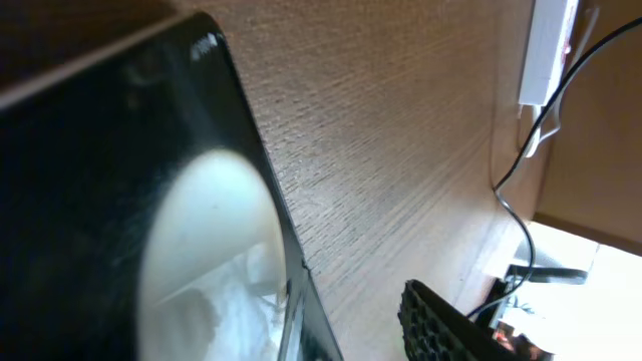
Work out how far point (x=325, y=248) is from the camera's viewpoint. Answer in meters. 0.138 meters.
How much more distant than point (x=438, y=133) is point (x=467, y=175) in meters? 0.063 meters.
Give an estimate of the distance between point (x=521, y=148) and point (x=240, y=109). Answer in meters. 0.407 meters.
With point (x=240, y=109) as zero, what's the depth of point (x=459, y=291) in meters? 0.256 meters.
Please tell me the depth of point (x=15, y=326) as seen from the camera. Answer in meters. 0.055 meters.
